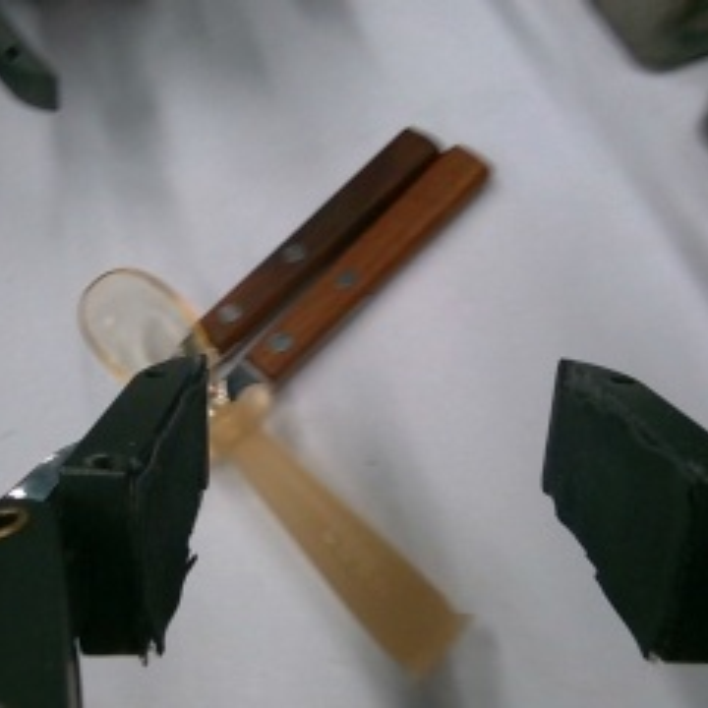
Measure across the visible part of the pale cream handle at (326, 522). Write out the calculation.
Actual size ≈ 7.6 cm
Edge pixels: (222, 402), (441, 654)
Size in the image = √((441 − 222)² + (654 − 402)²) = 334 px
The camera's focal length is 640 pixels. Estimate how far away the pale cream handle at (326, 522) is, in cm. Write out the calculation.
Depth = focal length × actual size / size in the image = 640 × 7.6 / 334 = 14.6 cm
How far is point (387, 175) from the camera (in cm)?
19.8
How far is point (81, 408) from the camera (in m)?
0.184
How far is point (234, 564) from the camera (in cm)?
16.0
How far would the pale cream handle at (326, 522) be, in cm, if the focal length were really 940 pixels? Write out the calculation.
Depth = focal length × actual size / size in the image = 940 × 7.6 / 334 = 21.4 cm
